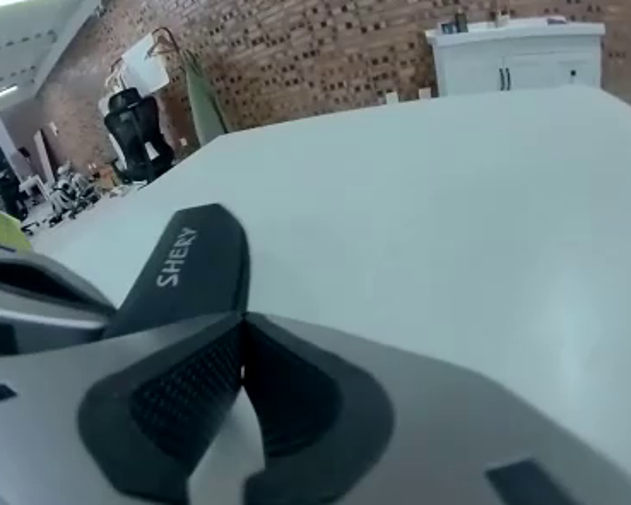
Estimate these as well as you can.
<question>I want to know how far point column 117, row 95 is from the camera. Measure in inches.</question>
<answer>52.2in</answer>
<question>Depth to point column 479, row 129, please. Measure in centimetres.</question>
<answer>28.7cm</answer>
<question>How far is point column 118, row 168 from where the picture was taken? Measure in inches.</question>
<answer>66.9in</answer>
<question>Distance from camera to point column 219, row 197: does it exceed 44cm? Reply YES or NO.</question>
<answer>NO</answer>
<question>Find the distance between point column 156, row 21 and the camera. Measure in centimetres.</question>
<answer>152.1cm</answer>
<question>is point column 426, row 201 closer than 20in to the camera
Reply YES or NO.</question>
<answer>YES</answer>
